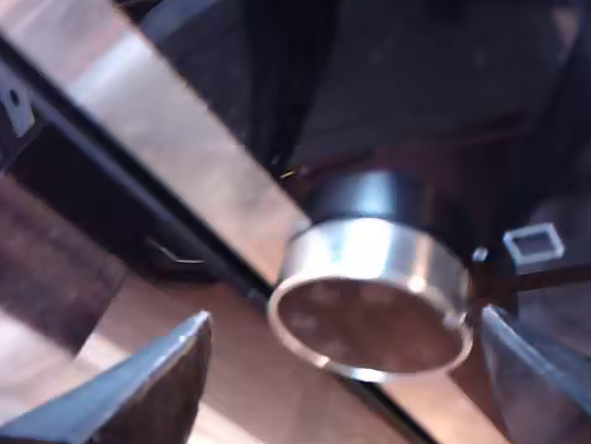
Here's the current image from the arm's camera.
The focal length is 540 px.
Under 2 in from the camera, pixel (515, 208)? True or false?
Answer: false
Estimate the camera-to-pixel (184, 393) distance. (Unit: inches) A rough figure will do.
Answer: 5 in
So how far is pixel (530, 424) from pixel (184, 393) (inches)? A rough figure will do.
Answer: 3 in
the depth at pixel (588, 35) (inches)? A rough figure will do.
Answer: 3 in
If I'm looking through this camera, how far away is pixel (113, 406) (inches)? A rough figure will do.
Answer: 4 in
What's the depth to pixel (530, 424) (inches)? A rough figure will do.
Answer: 4 in
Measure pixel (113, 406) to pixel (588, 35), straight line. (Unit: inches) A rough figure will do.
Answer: 4 in
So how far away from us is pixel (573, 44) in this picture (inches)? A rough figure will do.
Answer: 4 in
